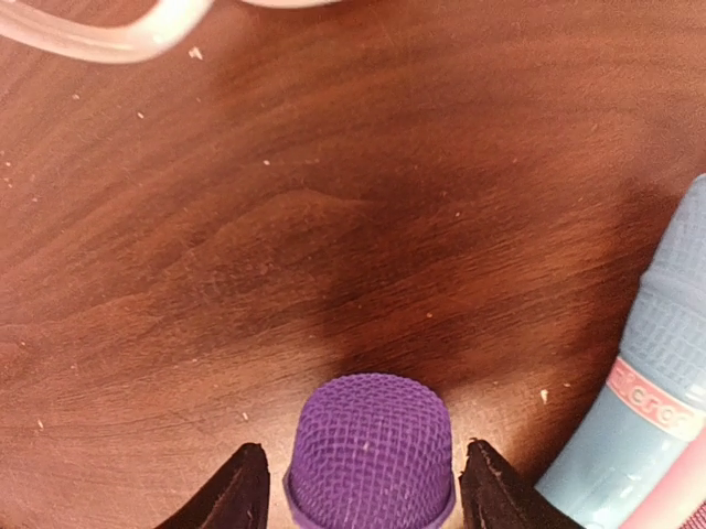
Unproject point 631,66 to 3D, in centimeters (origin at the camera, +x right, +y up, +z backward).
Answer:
(9.6, 6.9, -9.5)

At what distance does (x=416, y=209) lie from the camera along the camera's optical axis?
112mm

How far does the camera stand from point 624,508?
0.079 meters

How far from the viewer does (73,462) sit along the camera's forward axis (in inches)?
6.11

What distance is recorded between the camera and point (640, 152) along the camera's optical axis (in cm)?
9.8

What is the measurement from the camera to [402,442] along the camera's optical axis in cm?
7.9

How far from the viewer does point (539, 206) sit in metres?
0.106

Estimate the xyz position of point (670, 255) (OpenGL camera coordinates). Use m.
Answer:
(0.086, 0.002, -0.078)

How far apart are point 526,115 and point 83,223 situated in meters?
0.179

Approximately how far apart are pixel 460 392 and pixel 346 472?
0.178 feet

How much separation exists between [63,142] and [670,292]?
23.8 cm

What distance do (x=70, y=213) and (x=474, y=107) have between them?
17.2 cm

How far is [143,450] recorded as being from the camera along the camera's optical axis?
5.56 inches

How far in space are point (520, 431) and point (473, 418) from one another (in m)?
0.019

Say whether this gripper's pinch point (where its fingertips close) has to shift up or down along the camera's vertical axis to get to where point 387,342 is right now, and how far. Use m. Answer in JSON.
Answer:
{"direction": "up", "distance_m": 0.029}

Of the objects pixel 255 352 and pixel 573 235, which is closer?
pixel 573 235

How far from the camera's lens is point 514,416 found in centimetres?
11.4

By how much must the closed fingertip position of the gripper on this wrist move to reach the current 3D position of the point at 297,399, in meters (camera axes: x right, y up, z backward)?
(-0.023, 0.006, -0.033)

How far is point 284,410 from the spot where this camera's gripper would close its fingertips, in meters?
0.044

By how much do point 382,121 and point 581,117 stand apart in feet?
0.217

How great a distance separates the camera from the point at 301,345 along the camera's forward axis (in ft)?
0.401

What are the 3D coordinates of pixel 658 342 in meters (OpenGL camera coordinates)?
(0.081, -0.022, -0.077)

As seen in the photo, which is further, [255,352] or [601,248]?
[255,352]

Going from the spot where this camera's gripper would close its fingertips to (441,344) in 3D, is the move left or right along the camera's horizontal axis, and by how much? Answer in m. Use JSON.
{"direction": "right", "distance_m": 0.025}

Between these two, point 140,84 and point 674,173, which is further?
point 140,84
